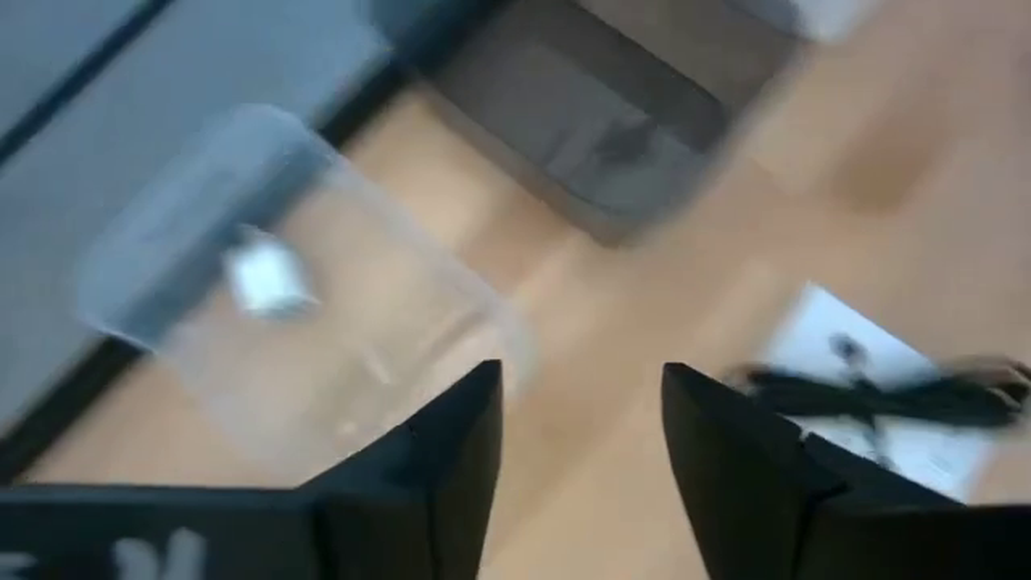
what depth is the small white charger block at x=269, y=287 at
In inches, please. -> 11.3 inches
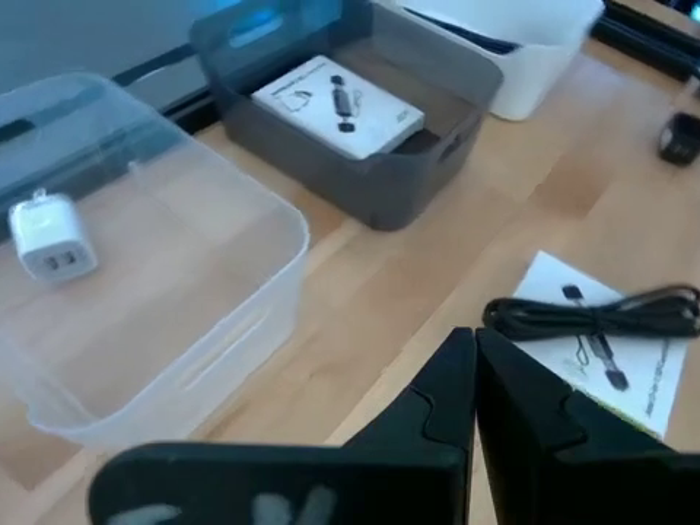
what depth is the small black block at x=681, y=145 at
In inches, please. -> 17.1 inches
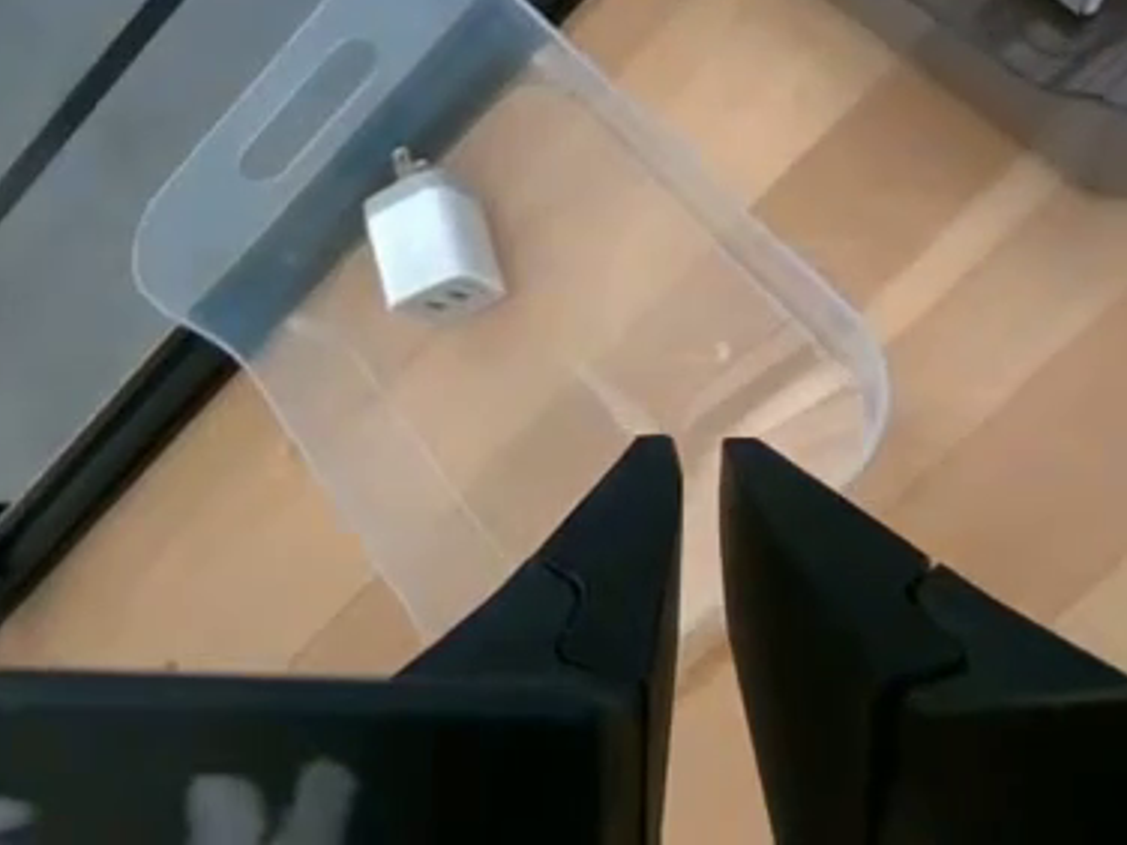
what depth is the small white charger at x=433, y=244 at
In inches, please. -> 11.8 inches
